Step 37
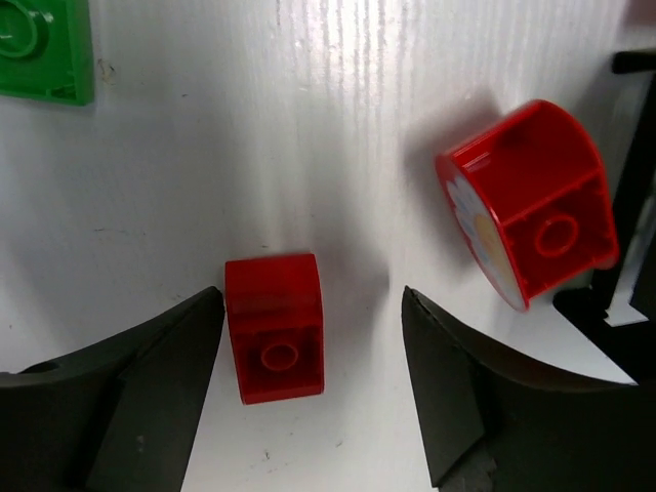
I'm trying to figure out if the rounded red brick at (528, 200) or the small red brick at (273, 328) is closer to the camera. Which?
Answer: the rounded red brick
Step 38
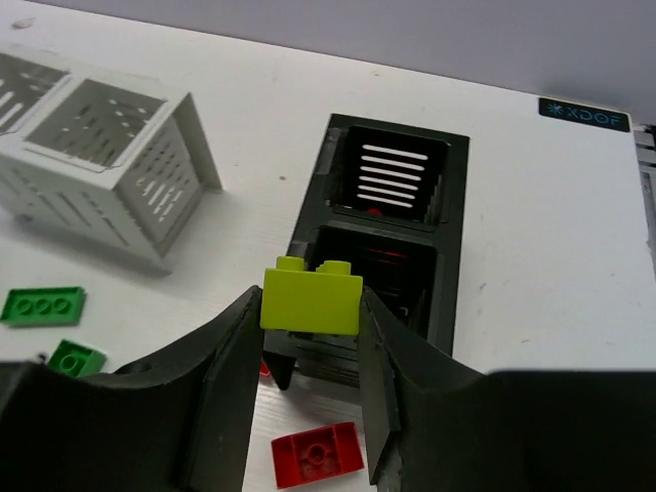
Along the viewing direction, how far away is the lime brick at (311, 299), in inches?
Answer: 5.0 in
